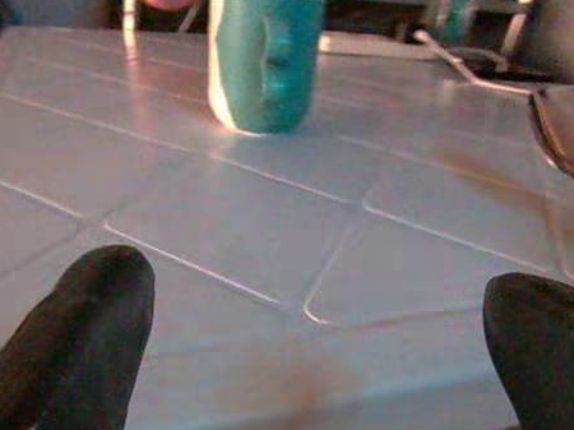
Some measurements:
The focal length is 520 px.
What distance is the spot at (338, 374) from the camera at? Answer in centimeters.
17.2

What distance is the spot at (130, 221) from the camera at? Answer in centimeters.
24.9

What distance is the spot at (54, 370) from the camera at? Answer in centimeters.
6.3

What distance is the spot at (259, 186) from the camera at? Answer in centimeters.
30.3

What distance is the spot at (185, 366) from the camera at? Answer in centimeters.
16.6

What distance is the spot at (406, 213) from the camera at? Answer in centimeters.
29.3

